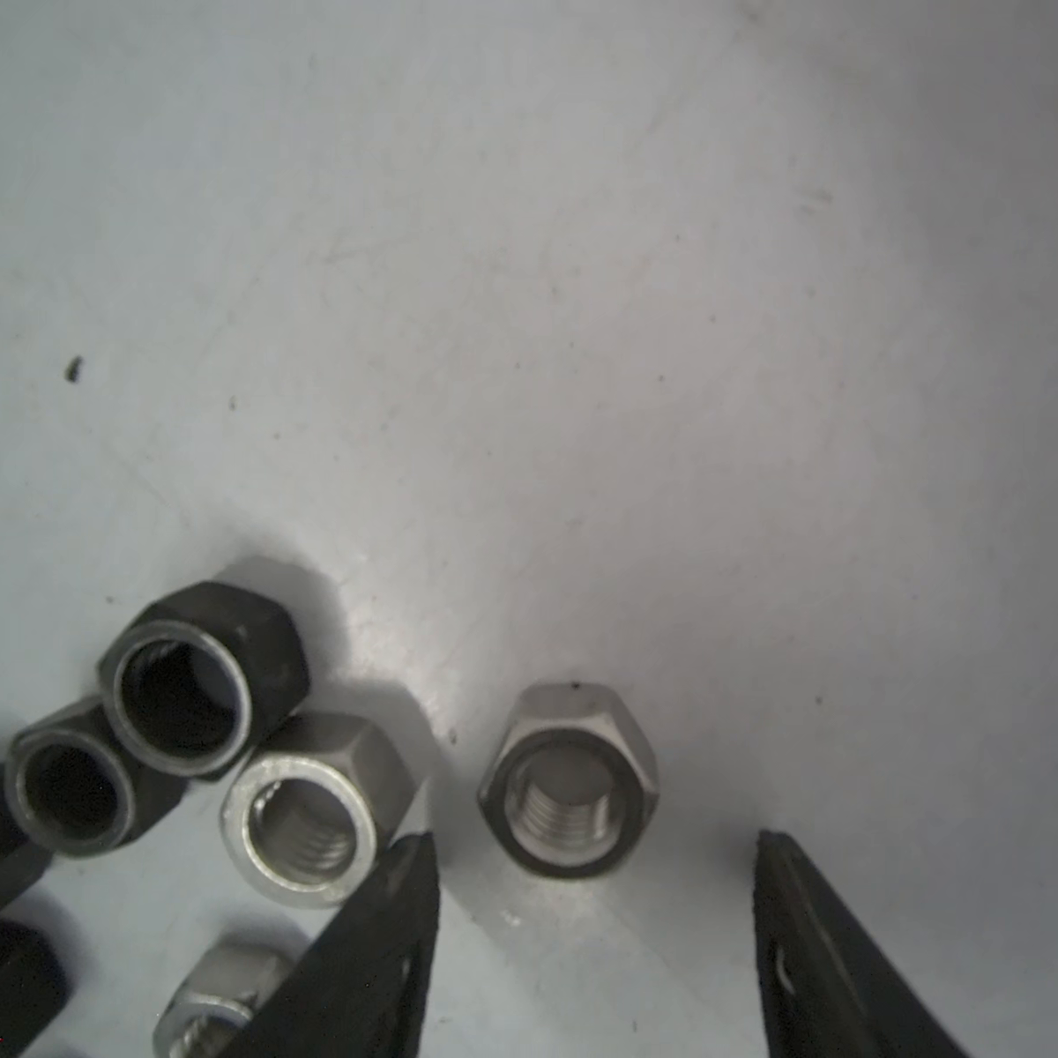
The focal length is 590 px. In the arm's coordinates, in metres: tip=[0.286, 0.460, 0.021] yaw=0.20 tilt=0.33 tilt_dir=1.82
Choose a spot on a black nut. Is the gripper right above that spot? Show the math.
Black nut: at (173, 677)
Going straight down, the gripper lands at: (603, 867)
Gap right in the image: about -0.066 m
Gap up in the image: about 0.030 m
Image right, in the arm's axes = (cos(yaw), sin(yaw)) = (cos(0.20), sin(0.20)) = (0.980, 0.199)
Image up, in the arm's axes = (-sin(yaw), cos(yaw)) = (-0.199, 0.980)
Move = gap right * image right + gap up * image up = -0.066 * (0.980, 0.199) + 0.030 * (-0.199, 0.980) = (-0.071, 0.016) m
Goal = tip + move = (0.286, 0.460) + (-0.071, 0.016) = (0.215, 0.476) m
Distance to move = sqrt((-0.071)^2 + 0.016^2) = 0.073 m
Lined up (within 0.02 m)? 0.073 >= 0.02, so no
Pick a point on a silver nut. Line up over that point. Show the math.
Silver nut: at (567, 795)
Going straight down, the gripper lands at: (603, 867)
Gap right in the image: about -0.006 m
Gap up in the image: about 0.011 m
Image right, in the arm's axes = (cos(yaw), sin(yaw)) = (cos(0.20), sin(0.20)) = (0.980, 0.199)
Image up, in the arm's axes = (-sin(yaw), cos(yaw)) = (-0.199, 0.980)
Move = gap right * image right + gap up * image up = -0.006 * (0.980, 0.199) + 0.011 * (-0.199, 0.980) = (-0.008, 0.010) m
Goal = tip + move = (0.286, 0.460) + (-0.008, 0.010) = (0.278, 0.470) m
Distance to move = sqrt((-0.008)^2 + 0.010^2) = 0.013 m
Already lined up (within 0.02 m)? 0.013 < 0.02, so yes
